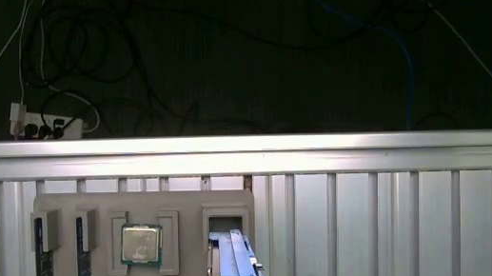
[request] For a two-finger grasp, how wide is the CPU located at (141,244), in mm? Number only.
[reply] 36
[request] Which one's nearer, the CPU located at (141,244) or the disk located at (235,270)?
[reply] disk
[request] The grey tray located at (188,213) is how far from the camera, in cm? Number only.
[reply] 34.8
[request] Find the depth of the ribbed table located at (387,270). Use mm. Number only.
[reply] 358
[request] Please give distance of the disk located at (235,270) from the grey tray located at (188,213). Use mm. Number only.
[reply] 181
